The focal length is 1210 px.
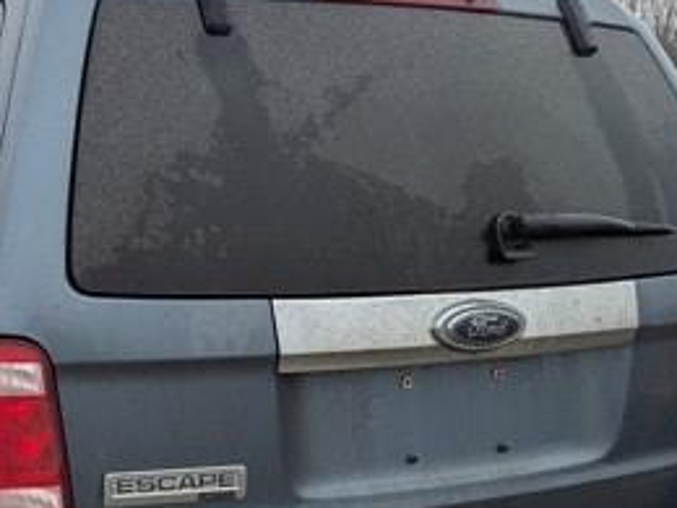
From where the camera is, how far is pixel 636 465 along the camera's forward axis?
7.95 ft

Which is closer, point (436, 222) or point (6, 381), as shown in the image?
point (6, 381)

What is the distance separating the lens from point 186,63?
203 cm

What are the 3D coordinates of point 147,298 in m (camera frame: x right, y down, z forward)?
(-0.30, 0.07, 1.89)

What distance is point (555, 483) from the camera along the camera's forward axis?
7.50ft

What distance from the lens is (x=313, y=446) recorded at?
2.03m

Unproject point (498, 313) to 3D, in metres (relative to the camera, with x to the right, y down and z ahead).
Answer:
(0.28, 0.11, 2.18)

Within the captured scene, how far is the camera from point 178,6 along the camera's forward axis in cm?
205

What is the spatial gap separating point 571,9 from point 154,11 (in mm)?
914

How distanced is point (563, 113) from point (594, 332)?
434 mm

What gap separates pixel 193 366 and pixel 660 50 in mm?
1340

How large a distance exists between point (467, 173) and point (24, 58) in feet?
2.66

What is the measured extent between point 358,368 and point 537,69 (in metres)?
0.75

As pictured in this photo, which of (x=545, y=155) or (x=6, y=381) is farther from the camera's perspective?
(x=545, y=155)

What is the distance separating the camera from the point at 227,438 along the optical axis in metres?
1.93

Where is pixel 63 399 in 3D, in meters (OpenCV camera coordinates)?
(-0.42, 0.22, 1.82)

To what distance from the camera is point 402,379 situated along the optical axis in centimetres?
212

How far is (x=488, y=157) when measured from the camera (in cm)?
228

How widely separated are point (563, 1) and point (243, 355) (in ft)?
3.51

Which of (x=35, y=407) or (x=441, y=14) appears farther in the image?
(x=441, y=14)

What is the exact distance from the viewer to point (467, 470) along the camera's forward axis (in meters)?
2.20
